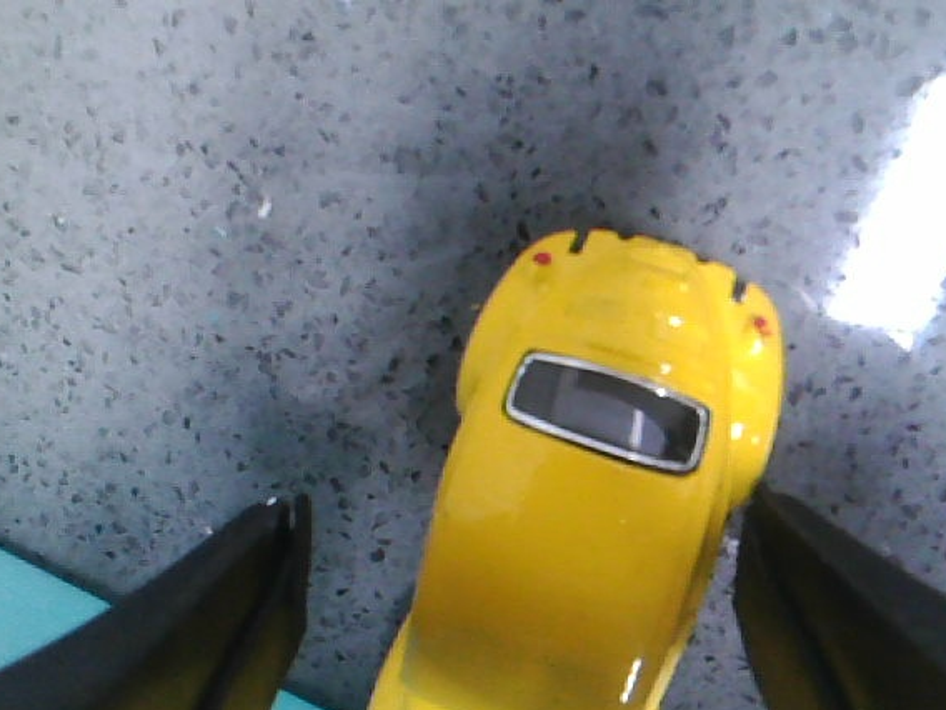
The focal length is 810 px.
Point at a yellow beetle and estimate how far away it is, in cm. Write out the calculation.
Pixel: (585, 535)
Edge pixels: (438, 493), (713, 568)
Apparent size = sqrt((713 - 438)**2 + (568 - 493)**2) = 285 px
Real size ~ 3.8 cm
Depth = focal length * real size / apparent size = 810 * 3.8 / 285 = 10.8 cm
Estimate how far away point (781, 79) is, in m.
0.12
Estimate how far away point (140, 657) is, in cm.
7.1
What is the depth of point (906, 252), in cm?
12.1
